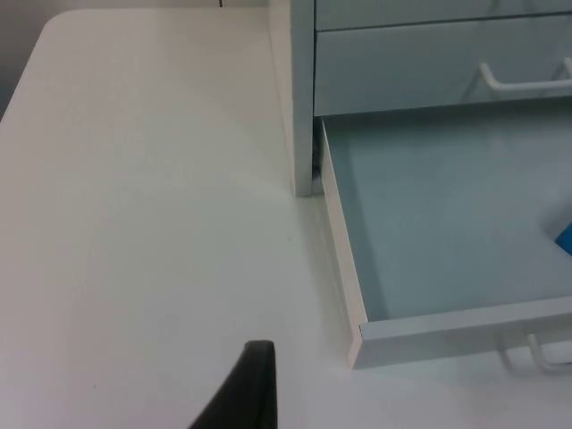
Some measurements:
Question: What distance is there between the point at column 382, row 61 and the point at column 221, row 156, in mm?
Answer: 199 millimetres.

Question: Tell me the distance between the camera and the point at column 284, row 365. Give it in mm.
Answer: 403 millimetres.

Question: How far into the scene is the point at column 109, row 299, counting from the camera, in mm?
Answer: 436 millimetres.

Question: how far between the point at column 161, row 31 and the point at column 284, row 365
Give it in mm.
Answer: 430 millimetres.

